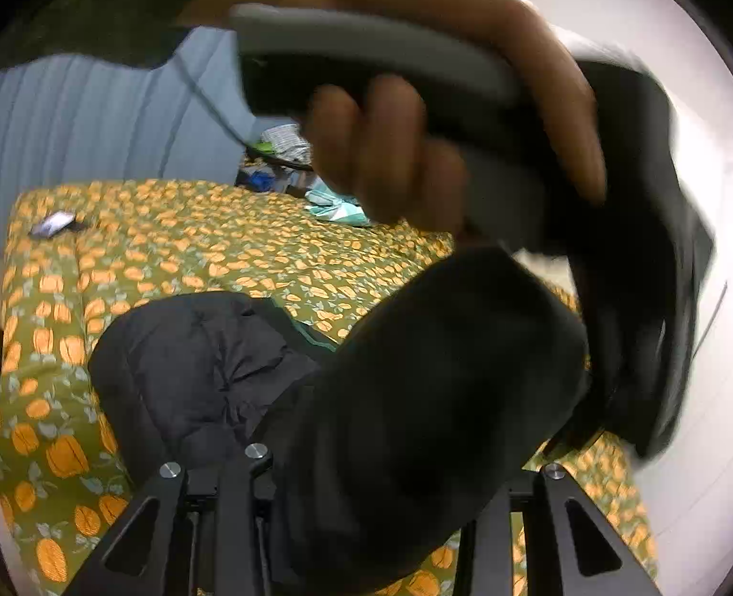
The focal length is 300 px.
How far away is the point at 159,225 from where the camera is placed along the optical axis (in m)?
0.595

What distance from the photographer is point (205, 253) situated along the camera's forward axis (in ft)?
1.900

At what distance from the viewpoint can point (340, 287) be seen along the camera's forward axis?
728 mm

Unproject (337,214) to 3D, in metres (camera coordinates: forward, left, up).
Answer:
(1.406, 0.140, 0.412)

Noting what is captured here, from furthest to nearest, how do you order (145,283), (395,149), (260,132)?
(260,132), (145,283), (395,149)

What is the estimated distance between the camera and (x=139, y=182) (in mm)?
788

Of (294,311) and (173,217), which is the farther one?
(173,217)

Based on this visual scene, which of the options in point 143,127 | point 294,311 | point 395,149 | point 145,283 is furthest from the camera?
point 143,127

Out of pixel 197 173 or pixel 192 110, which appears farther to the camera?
pixel 197 173

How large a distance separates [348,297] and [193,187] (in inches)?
32.61

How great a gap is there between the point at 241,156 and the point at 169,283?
1719 millimetres

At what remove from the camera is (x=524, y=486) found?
6.3 cm

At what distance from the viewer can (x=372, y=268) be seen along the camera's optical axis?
3.185 ft

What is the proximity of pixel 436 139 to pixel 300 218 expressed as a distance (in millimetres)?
1197

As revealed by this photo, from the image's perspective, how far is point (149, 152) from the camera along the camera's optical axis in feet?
3.932

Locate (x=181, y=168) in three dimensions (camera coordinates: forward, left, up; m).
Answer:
(1.447, 1.146, 0.833)

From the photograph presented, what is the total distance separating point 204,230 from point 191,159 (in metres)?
1.248

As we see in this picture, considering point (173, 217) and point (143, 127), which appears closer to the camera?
point (173, 217)

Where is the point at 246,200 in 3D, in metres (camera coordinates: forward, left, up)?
(1.119, 0.499, 0.414)

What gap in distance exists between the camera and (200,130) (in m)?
1.388

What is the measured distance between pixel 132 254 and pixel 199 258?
152mm

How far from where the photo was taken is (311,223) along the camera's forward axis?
3.977ft

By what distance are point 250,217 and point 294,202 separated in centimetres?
53.0
